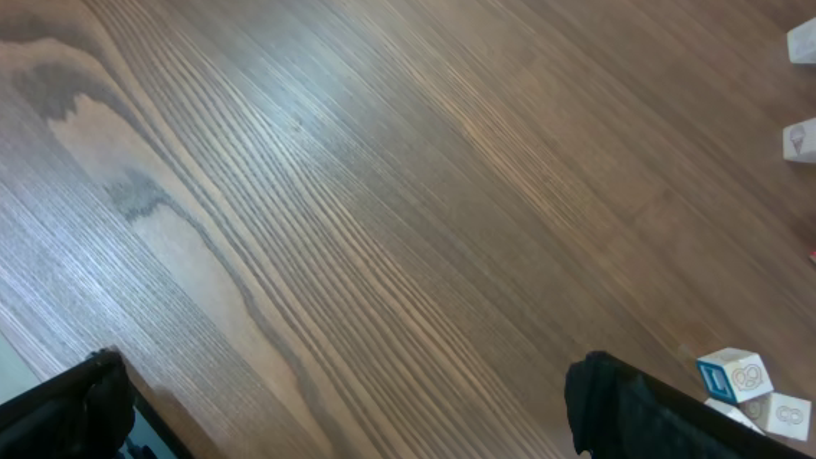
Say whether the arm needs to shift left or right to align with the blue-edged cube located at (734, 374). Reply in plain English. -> Relative to the end effector, the blue-edged cube located at (734, 374) falls on the right.
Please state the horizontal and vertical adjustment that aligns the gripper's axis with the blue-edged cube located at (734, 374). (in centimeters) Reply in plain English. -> The in-plane displacement from the gripper axis to the blue-edged cube located at (734, 374) amounts to 29.2 centimeters right and 19.8 centimeters down.
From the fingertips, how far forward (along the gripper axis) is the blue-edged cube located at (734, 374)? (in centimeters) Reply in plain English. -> The blue-edged cube located at (734, 374) lies ahead of the gripper tips, along the gripper axis, by 19.6 centimeters.
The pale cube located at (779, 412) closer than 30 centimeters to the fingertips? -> nope
